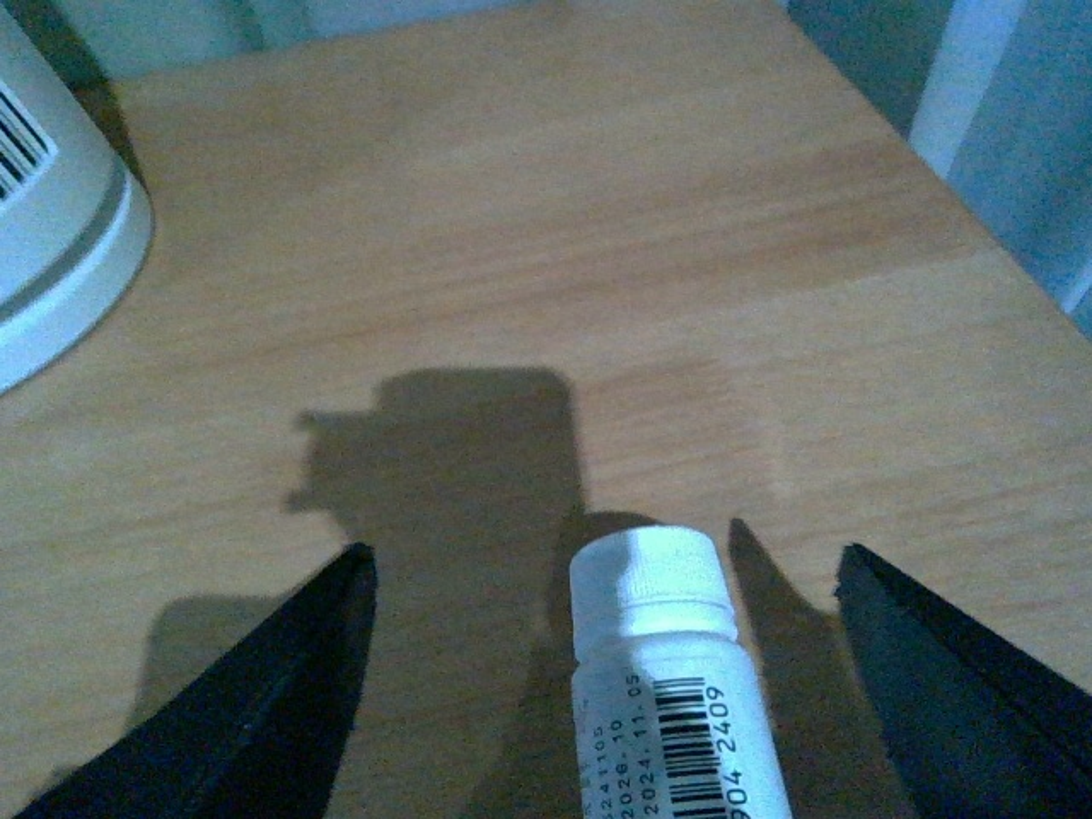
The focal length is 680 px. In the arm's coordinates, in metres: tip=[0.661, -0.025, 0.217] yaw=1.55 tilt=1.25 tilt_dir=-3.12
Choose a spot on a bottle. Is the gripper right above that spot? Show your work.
Bottle: at (673, 729)
Going straight down, the gripper lands at: (602, 596)
Offset right in the image ≈ 0.008 m
Offset up in the image ≈ -0.021 m
Image right, in the arm's axes = (cos(yaw), sin(yaw)) = (cos(1.55), sin(1.55)) = (0.021, 1.000)
Image up, in the arm's axes = (-sin(yaw), cos(yaw)) = (-1.000, 0.021)
Move = offset right · image right + offset up · image up = 0.008 · (0.021, 1.000) + (-0.021) · (-1.000, 0.021) = (0.021, 0.008) m
Target = tip + move = (0.661, -0.025) + (0.021, 0.008) = (0.682, -0.017) m
Distance to move = √(0.021² + 0.008²) = 0.022 m
Lined up (within 0.02 m)? 0.022 ≥ 0.02, so no
